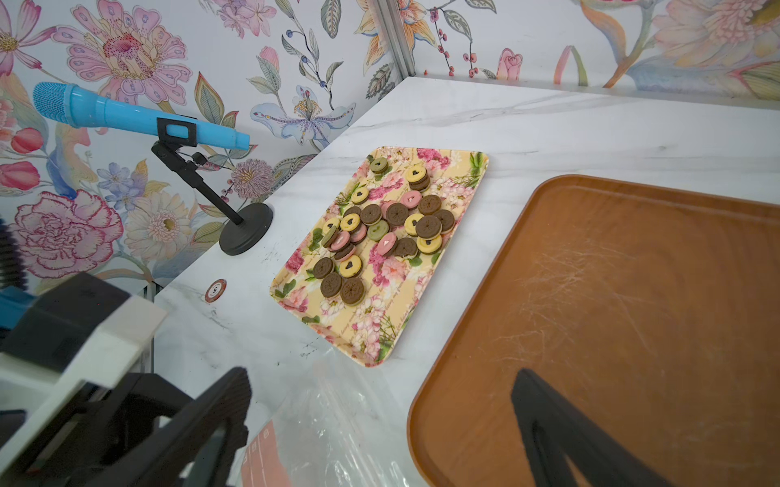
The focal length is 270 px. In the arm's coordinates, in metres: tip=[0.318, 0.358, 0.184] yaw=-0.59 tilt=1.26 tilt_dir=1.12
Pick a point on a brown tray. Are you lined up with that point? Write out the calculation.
Brown tray: at (612, 294)
Where the gripper would land if lowered straight down: (465, 458)
Offset right in the image ≈ 0.141 m
Offset up in the image ≈ 0.097 m
Image right, in the arm's axes = (cos(yaw), sin(yaw)) = (cos(-0.59), sin(-0.59)) = (0.831, -0.556)
Image up, in the arm's axes = (-sin(yaw), cos(yaw)) = (0.556, 0.831)
Move = offset right * image right + offset up * image up = 0.141 * (0.831, -0.556) + 0.097 * (0.556, 0.831) = (0.171, 0.002) m
Goal = tip + move = (0.318, 0.358) + (0.171, 0.002) = (0.489, 0.360) m
Distance to move = sqrt(0.171^2 + 0.002^2) = 0.171 m
Lined up (within 0.02 m)? 0.171 >= 0.02, so no
